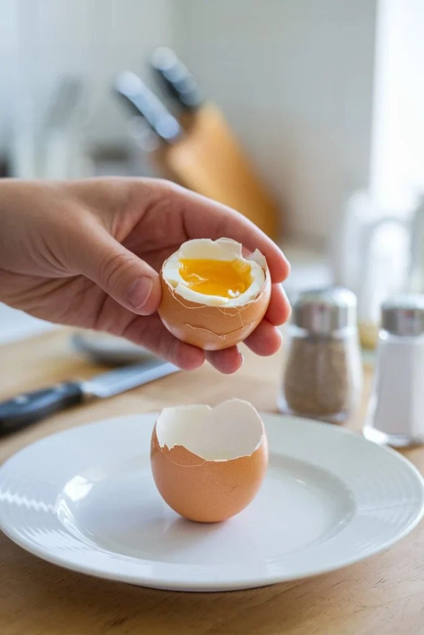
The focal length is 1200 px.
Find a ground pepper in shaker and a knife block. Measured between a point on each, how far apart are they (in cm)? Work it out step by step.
Ground pepper in shaker: at (323, 357), depth: about 75.7 cm
Knife block: at (218, 168), depth: about 120.7 cm
Gap across the image: about 18.5 cm
Depth gap = 120.7 - 75.7 = 45.0 cm
Distance = sqrt(gap across the image^2 + depth gap^2) = sqrt(18.5^2 + 45.0^2) = 48.7 cm
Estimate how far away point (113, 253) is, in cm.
62.4
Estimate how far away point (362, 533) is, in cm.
57.8
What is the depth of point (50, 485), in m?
0.627
